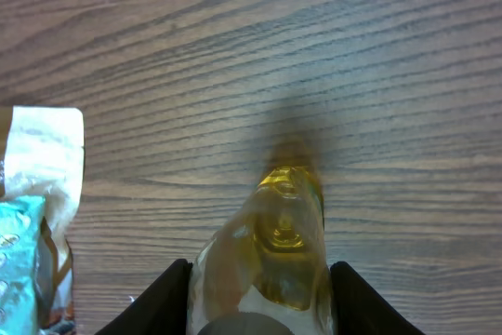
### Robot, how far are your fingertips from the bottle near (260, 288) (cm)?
2.5 cm

